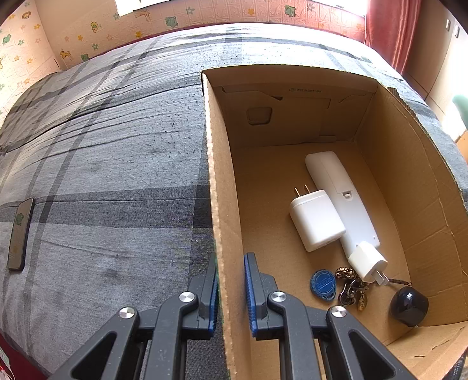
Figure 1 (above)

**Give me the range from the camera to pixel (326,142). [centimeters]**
25.8 centimetres

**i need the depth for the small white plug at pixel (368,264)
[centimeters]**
13.4 centimetres

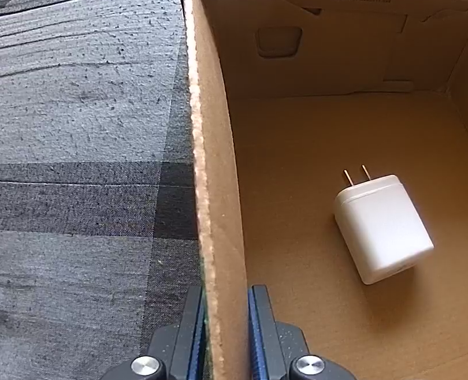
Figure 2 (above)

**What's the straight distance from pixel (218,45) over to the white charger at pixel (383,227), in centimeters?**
14.6 centimetres

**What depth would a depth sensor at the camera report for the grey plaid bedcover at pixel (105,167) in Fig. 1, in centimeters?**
26.1 centimetres

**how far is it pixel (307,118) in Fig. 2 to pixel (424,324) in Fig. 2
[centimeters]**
15.6 centimetres

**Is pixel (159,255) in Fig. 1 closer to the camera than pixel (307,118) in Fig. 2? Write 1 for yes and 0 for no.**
1

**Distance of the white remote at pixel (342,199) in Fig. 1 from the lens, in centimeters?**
18.8 centimetres

